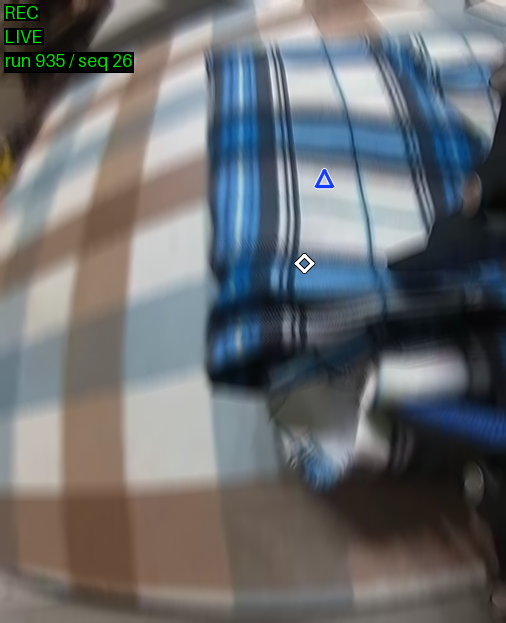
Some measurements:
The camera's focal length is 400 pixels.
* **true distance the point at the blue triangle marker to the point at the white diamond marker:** 48 mm
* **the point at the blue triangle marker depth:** 161 mm
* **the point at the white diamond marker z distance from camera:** 137 mm
